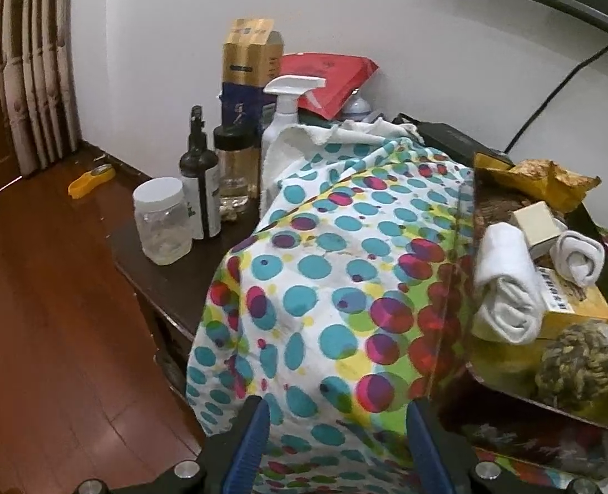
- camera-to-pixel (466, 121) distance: 53 centimeters
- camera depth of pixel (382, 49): 57 centimeters
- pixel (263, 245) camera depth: 27 centimeters
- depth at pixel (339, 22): 60 centimeters
